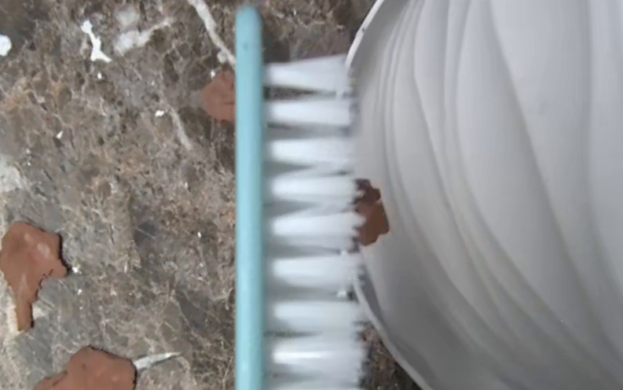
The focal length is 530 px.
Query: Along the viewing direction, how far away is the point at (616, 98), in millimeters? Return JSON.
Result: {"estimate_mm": 98}
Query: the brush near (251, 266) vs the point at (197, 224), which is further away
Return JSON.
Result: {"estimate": "point at (197, 224)"}
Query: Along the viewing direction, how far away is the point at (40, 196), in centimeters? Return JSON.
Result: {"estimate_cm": 20.6}
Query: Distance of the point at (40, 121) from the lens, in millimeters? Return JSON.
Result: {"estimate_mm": 211}
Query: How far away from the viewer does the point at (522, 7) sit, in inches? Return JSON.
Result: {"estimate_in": 4.5}
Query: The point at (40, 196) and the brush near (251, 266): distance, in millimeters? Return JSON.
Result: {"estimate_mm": 164}
